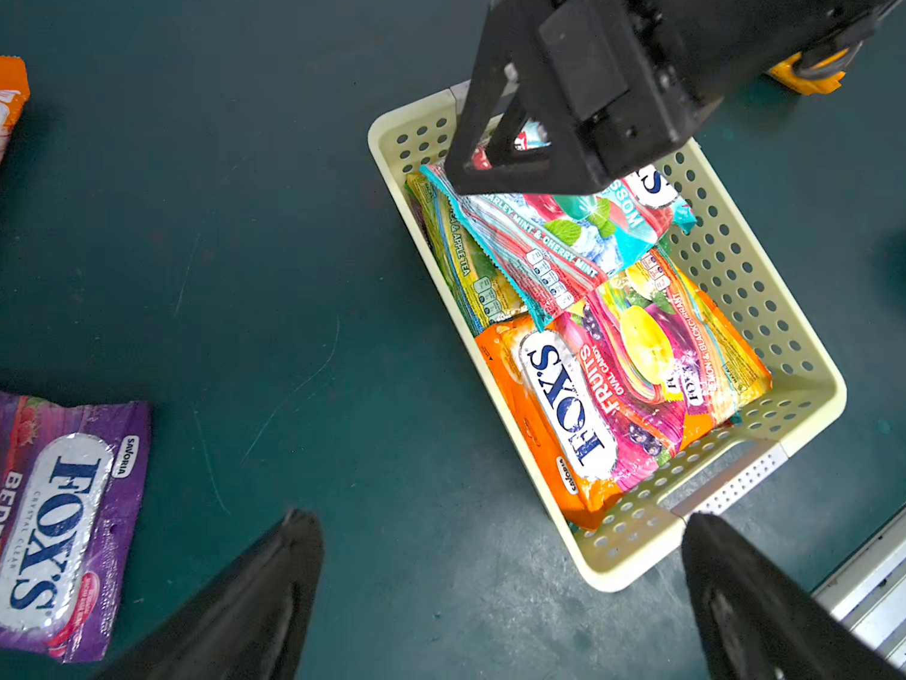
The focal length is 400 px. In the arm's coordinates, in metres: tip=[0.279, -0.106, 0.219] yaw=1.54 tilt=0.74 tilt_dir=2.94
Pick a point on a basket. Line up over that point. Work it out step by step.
Basket: at (723, 257)
Spot straight below the gripper: (458, 460)
Error right in the picture ≈ 0.191 m
Error up in the picture ≈ 0.136 m
Picture right, in the arm's axes = (cos(yaw), sin(yaw)) = (cos(1.54), sin(1.54)) = (0.031, 1.000)
Picture up, in the arm's axes = (-sin(yaw), cos(yaw)) = (-1.000, 0.031)
Move = error right × picture right + error up × picture up = 0.191 × (0.031, 1.000) + 0.136 × (-1.000, 0.031) = (-0.130, 0.195) m
Target = tip + move = (0.279, -0.106) + (-0.130, 0.195) = (0.149, 0.089) m
Distance to move = √((-0.130)² + 0.195²) = 0.234 m
Already lined up (within 0.02 m)? 0.234 ≥ 0.02, so no
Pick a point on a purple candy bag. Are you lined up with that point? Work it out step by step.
Purple candy bag: at (38, 468)
Spot straight below the gripper: (458, 460)
Error right in the picture ≈ -0.241 m
Error up in the picture ≈ 0.001 m
Picture right, in the arm's axes = (cos(yaw), sin(yaw)) = (cos(1.54), sin(1.54)) = (0.031, 1.000)
Picture up, in the arm's axes = (-sin(yaw), cos(yaw)) = (-1.000, 0.031)
Move = error right × picture right + error up × picture up = -0.241 × (0.031, 1.000) + 0.001 × (-1.000, 0.031) = (-0.008, -0.241) m
Target = tip + move = (0.279, -0.106) + (-0.008, -0.241) = (0.271, -0.347) m
Distance to move = √((-0.008)² + (-0.241)²) = 0.241 m
Lined up (within 0.02 m)? 0.241 ≥ 0.02, so no
